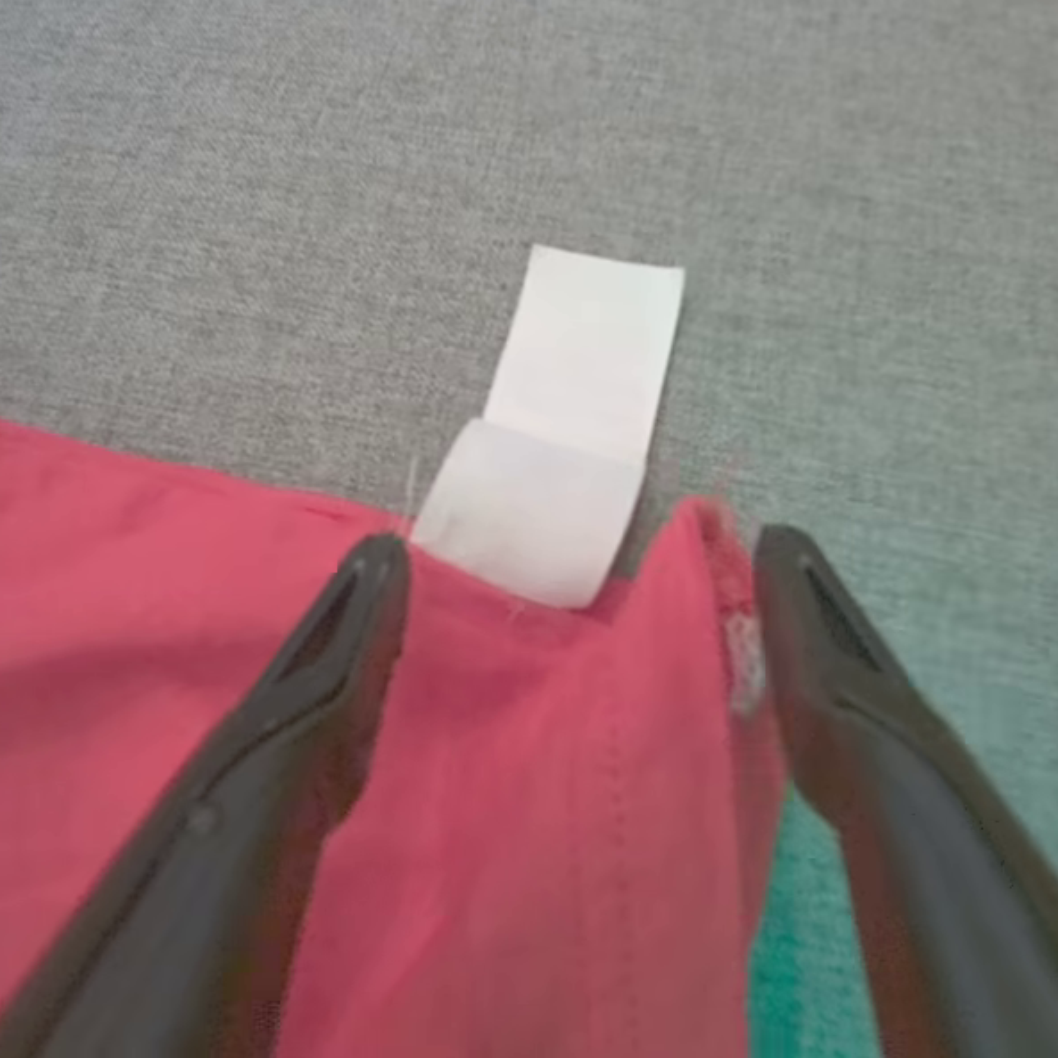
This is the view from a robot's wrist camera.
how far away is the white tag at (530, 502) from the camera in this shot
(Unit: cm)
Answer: about 12.2 centimetres
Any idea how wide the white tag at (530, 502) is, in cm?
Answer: about 2.6 centimetres
